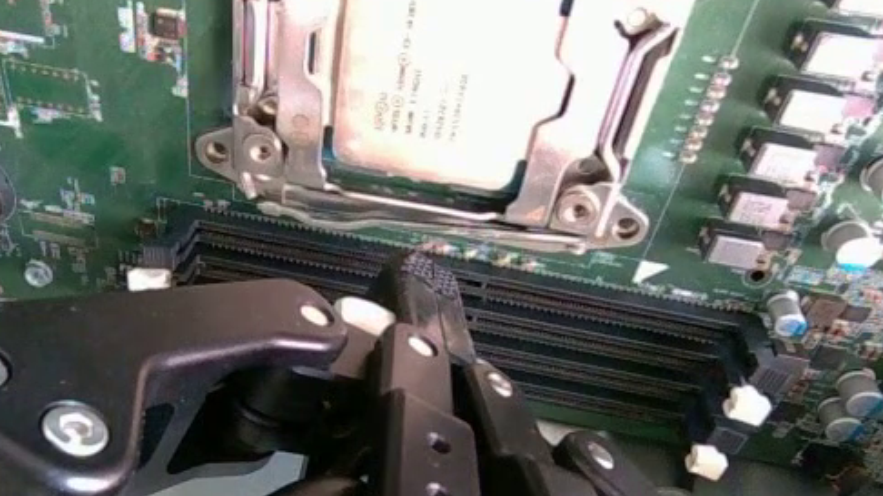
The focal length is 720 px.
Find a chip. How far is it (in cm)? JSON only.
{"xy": [449, 69], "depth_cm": 13.7}
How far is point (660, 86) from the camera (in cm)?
13.5
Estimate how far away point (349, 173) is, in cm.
15.9
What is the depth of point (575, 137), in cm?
14.2
